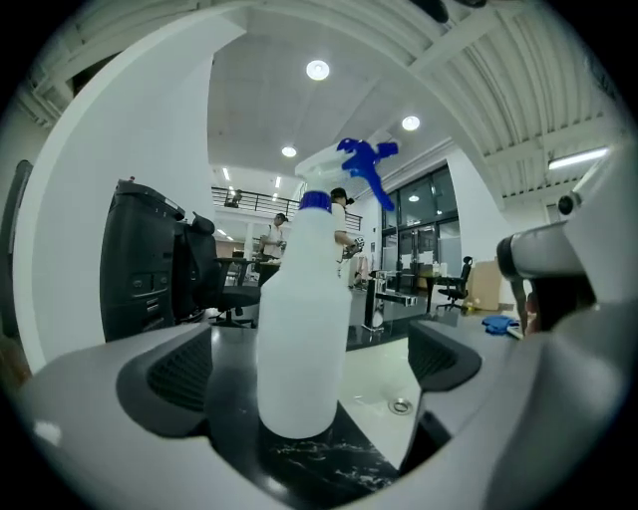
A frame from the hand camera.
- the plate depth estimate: Plate not visible.
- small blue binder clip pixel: Not in view.
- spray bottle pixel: [298, 328]
